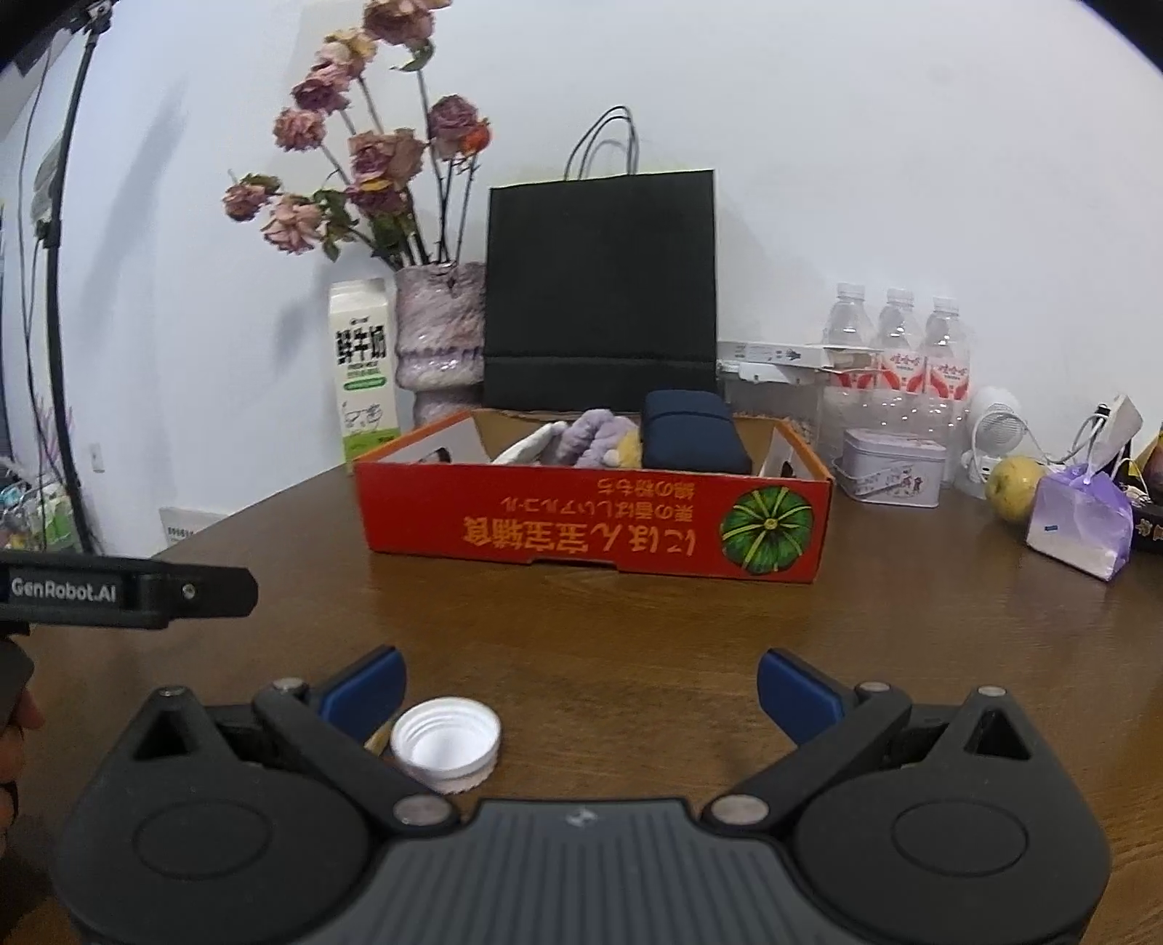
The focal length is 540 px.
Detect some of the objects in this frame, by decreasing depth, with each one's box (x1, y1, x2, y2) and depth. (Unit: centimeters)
- white milk carton: [330, 279, 400, 468]; 56.3 cm
- pink flower vase: [395, 262, 485, 425]; 55.7 cm
- clear plastic bottle: [822, 283, 874, 347]; 53.4 cm
- clear plastic bottle: [874, 289, 924, 391]; 52.1 cm
- black paper bag: [484, 171, 717, 412]; 51.9 cm
- clear plastic bottle: [922, 297, 970, 401]; 49.6 cm
- small white fan: [956, 387, 1027, 498]; 47.8 cm
- white tin box: [836, 429, 946, 507]; 47.8 cm
- purple plush toy: [550, 409, 636, 468]; 45.4 cm
- yellow fruit: [985, 456, 1047, 524]; 40.3 cm
- dark blue pouch: [641, 390, 752, 475]; 36.0 cm
- red cardboard box: [354, 409, 833, 582]; 35.7 cm
- white plastic lid: [390, 697, 501, 794]; 18.7 cm

